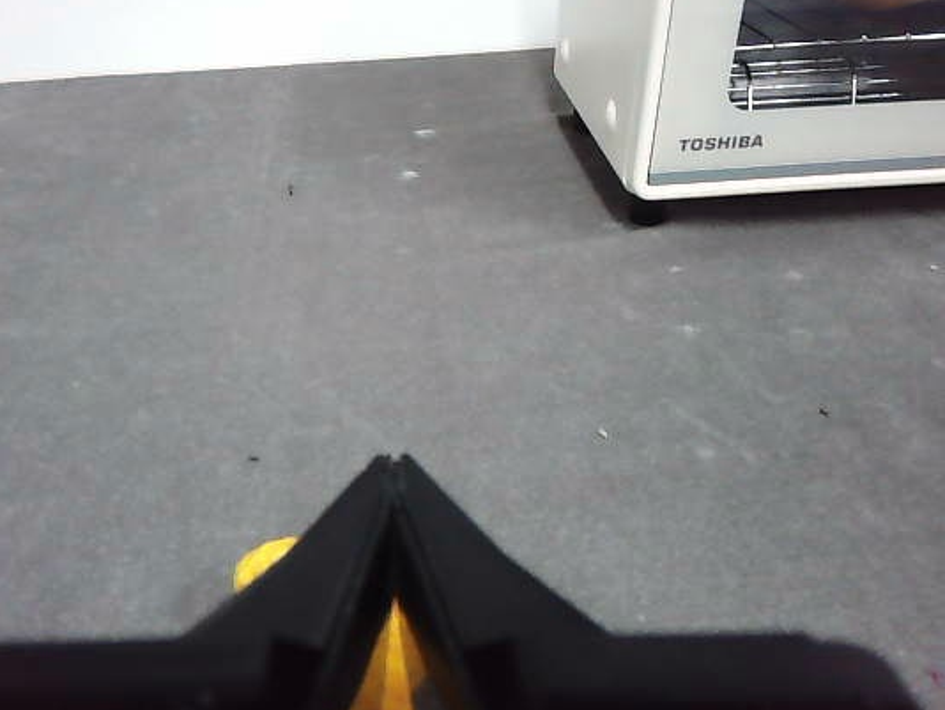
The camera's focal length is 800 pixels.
How far forward of the tool tip is the oven at <751, 45>, along the tool axis?
Options: 28.4 centimeters | 55.8 centimeters
28.4 centimeters
Tell me how to nudge the arm so it's aiming right at the oven at <751, 45>.
Options: left 16.3 centimeters and down 5.9 centimeters | right 16.3 centimeters and down 5.9 centimeters | left 16.3 centimeters and up 5.9 centimeters | right 16.3 centimeters and up 5.9 centimeters
right 16.3 centimeters and up 5.9 centimeters
